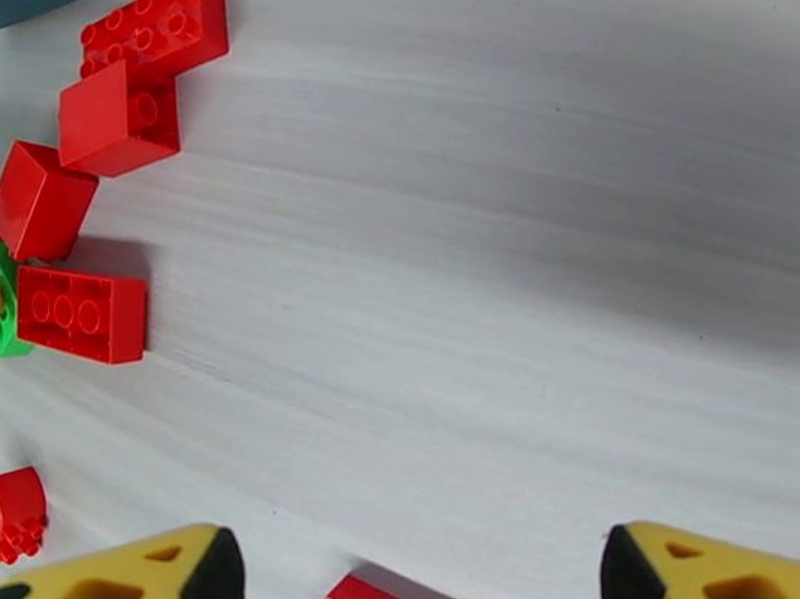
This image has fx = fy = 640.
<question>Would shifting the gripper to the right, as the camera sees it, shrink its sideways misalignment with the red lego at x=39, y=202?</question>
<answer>no</answer>
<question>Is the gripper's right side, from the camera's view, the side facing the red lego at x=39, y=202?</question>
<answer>no</answer>
